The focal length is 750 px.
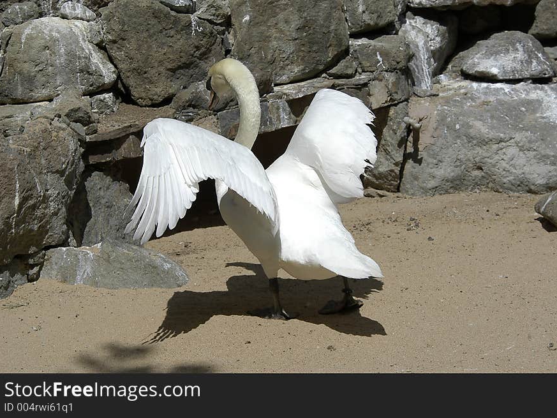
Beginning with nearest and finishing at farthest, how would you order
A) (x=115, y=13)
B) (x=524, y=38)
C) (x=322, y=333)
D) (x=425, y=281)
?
(x=322, y=333)
(x=425, y=281)
(x=115, y=13)
(x=524, y=38)

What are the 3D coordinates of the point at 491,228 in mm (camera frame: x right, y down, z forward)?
(1884, 175, 6661)

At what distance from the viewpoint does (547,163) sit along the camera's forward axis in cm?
743

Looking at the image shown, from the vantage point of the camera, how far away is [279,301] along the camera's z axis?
504 cm

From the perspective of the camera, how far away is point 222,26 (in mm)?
7078

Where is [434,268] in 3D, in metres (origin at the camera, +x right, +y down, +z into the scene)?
(1.19, 0.45, 5.77)

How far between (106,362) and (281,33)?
4.03 meters

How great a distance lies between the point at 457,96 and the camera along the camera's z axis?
25.9 ft

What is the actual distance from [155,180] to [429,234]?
11.0ft

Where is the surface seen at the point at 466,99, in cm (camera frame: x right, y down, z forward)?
(195, -114, 785)

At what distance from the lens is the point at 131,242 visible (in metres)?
6.67

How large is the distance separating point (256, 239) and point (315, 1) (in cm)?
347

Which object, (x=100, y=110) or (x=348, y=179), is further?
(x=100, y=110)

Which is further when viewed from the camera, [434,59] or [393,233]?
[434,59]

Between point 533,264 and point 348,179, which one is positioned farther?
point 533,264

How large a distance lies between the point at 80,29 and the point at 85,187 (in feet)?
4.67

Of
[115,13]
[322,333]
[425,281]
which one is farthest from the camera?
[115,13]

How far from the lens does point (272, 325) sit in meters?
4.79

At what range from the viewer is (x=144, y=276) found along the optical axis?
5.54 metres

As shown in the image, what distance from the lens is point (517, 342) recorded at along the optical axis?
14.3 ft

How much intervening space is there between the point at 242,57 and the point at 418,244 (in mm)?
2411

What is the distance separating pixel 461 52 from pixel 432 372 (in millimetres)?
5467

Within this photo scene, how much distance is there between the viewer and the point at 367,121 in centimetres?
516
